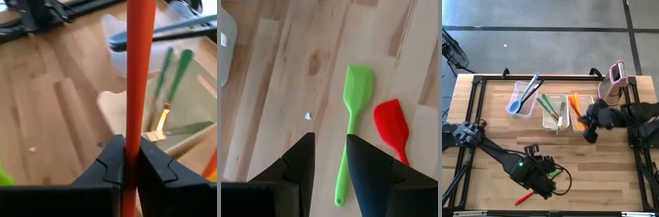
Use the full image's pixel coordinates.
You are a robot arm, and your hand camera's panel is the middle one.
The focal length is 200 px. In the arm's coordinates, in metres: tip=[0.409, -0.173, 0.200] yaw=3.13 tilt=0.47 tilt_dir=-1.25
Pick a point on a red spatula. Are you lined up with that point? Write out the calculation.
Red spatula: at (392, 127)
Spot straight below the gripper: (338, 134)
Offset right in the image ≈ 0.075 m
Offset up in the image ≈ 0.009 m
Image right, in the arm's axes = (cos(yaw), sin(yaw)) = (cos(3.13), sin(3.13)) = (-1.000, 0.012)
Image up, in the arm's axes = (-sin(yaw), cos(yaw)) = (-0.012, -1.000)
Move = offset right × image right + offset up × image up = 0.075 × (-1.000, 0.012) + 0.009 × (-0.012, -1.000) = (-0.075, -0.008) m
Goal = tip + move = (0.409, -0.173) + (-0.075, -0.008) = (0.334, -0.181) m
Length of the move = √((-0.075)² + (-0.008)²) = 0.075 m
Lined up (within 0.02 m)? 0.075 ≥ 0.02, so no
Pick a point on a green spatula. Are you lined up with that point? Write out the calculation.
Green spatula: at (354, 117)
Spot straight below the gripper: (338, 134)
Offset right in the image ≈ 0.023 m
Offset up in the image ≈ 0.023 m
Image right, in the arm's axes = (cos(yaw), sin(yaw)) = (cos(3.13), sin(3.13)) = (-1.000, 0.012)
Image up, in the arm's axes = (-sin(yaw), cos(yaw)) = (-0.012, -1.000)
Move = offset right × image right + offset up × image up = 0.023 × (-1.000, 0.012) + 0.023 × (-0.012, -1.000) = (-0.023, -0.023) m
Goal = tip + move = (0.409, -0.173) + (-0.023, -0.023) = (0.386, -0.196) m
Length of the move = √((-0.023)² + (-0.023)²) = 0.033 m
Lined up (within 0.02 m)? 0.033 ≥ 0.02, so no
